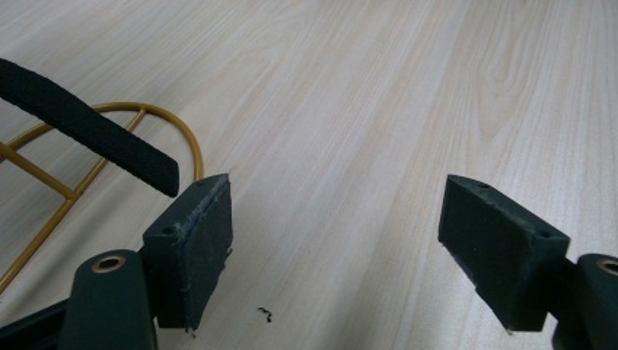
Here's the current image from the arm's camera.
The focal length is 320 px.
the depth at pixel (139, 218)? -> 18 centimeters
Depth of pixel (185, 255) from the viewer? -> 7 centimeters
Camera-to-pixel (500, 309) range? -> 8 centimeters
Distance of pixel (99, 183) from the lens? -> 20 centimeters
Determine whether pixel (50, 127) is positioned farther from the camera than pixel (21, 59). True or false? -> false
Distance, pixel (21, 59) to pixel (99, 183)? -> 19 centimeters
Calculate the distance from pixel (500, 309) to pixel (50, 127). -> 28 centimeters
